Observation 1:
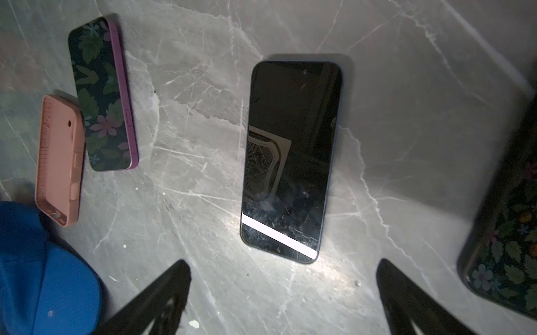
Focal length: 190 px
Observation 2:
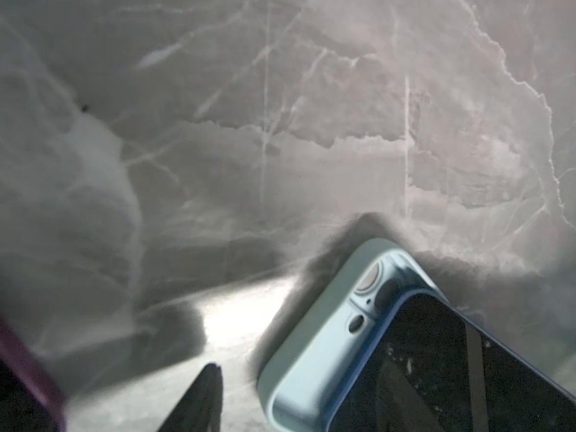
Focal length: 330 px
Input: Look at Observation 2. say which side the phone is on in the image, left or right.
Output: Right
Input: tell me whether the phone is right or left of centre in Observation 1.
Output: Left
